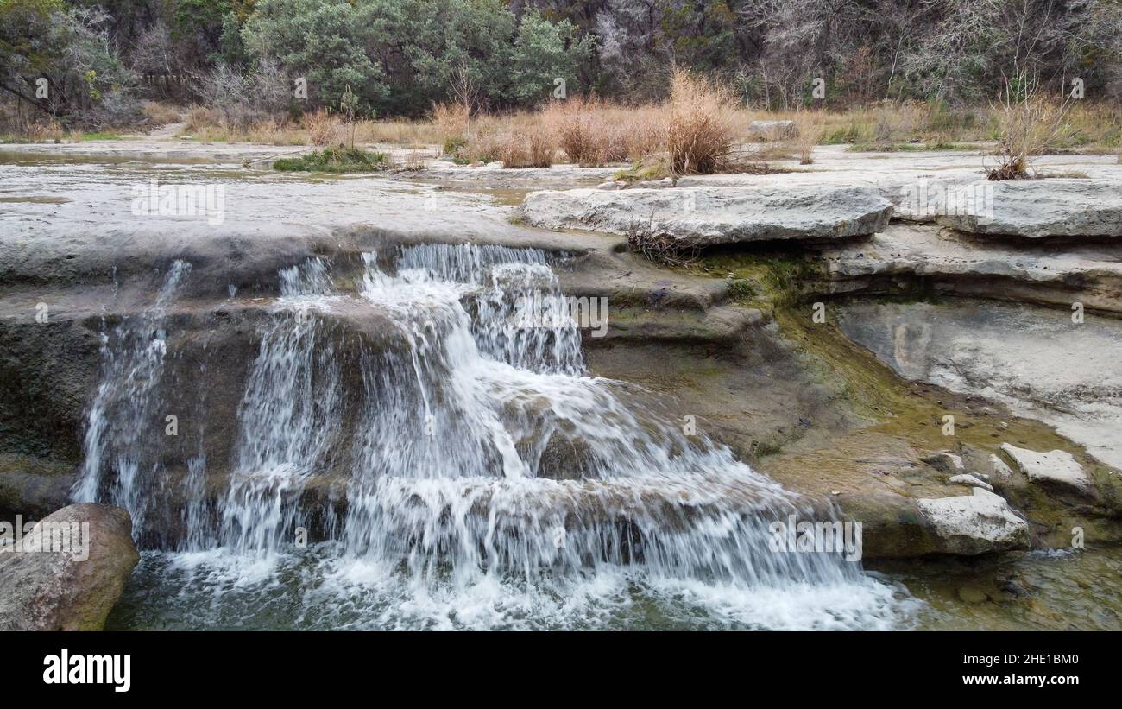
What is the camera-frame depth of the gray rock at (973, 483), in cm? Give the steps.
Edges: (948, 478), (993, 488)
Physical size across the view ≈ 23.1 cm
Apparent size = √((993 − 948)² + (488 − 478)²) = 46 px
Focal length ≈ 690 px
Depth = focal length × physical size ÷ apparent size = 690 × 23.1 ÷ 46 = 346.5 cm
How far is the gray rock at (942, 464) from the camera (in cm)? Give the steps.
Edges: (919, 458), (965, 467)
Physical size across the view ≈ 24.6 cm
Apparent size = √((965 − 919)² + (467 − 458)²) = 47 px
Depth = focal length × physical size ÷ apparent size = 690 × 24.6 ÷ 47 = 361.1 cm
